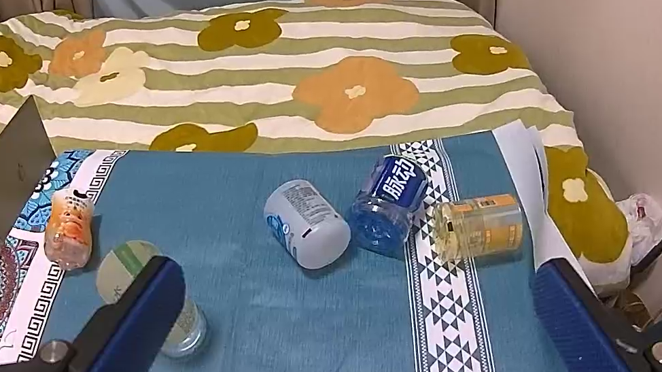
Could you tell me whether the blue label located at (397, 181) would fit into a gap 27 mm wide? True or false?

False

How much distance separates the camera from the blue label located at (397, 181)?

The camera is 16.6 in from the blue label located at (397, 181).

